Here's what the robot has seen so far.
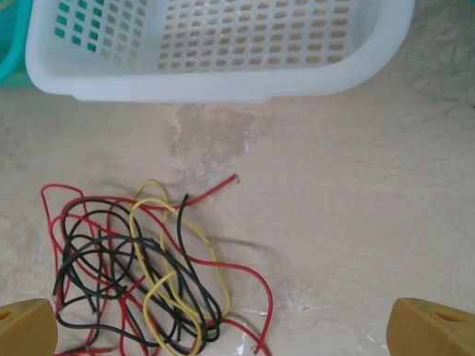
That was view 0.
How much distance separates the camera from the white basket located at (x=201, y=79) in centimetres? 20.4
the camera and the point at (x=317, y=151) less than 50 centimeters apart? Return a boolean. True
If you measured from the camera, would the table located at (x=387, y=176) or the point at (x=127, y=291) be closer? table located at (x=387, y=176)
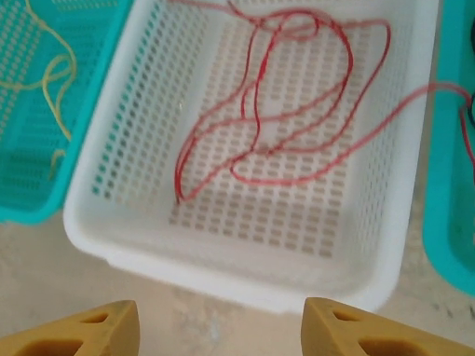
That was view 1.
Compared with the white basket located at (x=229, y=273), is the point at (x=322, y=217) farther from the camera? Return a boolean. True
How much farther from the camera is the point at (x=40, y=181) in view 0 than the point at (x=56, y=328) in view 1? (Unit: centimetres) 33.1
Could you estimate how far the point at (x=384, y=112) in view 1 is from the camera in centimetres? 30.6
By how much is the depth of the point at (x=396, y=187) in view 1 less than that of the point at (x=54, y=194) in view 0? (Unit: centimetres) 15.4
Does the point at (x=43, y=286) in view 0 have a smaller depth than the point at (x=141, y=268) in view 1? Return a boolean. False
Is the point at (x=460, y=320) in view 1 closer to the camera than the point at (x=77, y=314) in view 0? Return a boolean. True
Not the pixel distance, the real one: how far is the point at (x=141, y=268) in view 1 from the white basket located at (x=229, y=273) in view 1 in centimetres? 6.9
